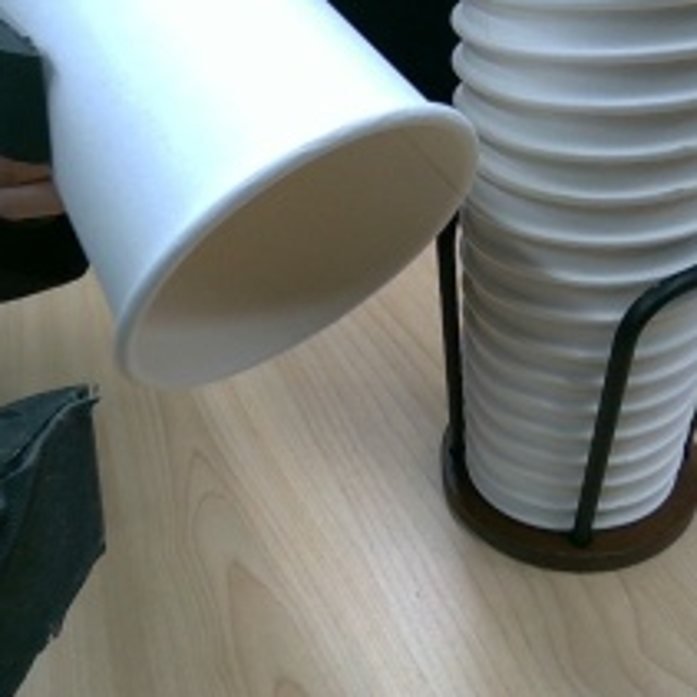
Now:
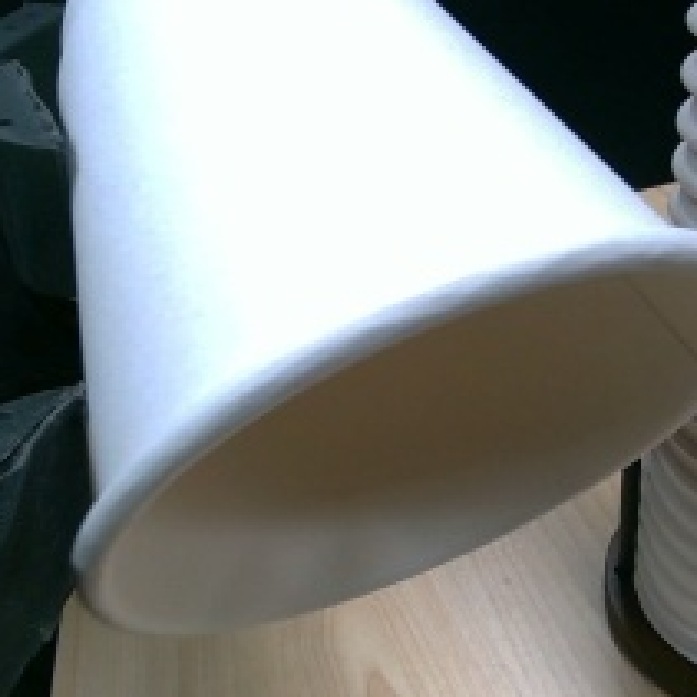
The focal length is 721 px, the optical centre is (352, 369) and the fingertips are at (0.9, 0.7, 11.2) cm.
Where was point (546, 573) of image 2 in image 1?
[392, 461]
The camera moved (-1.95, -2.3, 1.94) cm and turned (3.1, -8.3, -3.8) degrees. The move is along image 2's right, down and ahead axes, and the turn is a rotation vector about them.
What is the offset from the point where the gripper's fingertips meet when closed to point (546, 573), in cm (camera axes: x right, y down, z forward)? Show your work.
Same point in image 1: (392, 461)
Lens distortion: small
Without the rotation = (392, 461) rotated by (-3.1, 8.3, 3.8) degrees = (491, 509)
Parallax in y = 509 - 573 = -64 px
Pixels from centre = 509 - 369 = 140 px
Depth = (focal length * move down - pixels from centre * move ahead) / parallax = (721 * (-2.3) - 140 * 1.94) / (-64) = (-1658.3 - 271.6) / (-64) = -1929.9 / (-64) = 30.2 cm
Right of the camera = (x - centre x) * depth / focal length = (546 - 352) * 30.2 / 721 = 8.1 cm
Down from the camera = (y - centre y) * depth / focal length = (573 - 369) * 30.2 / 721 = 8.5 cm
Offset = (right, down, depth) - fingertips = (8.1, 8.5, 30.2) - (0.9, 0.7, 11.2) = (7.2, 7.8, 19.0) cm
Between the fingers? no
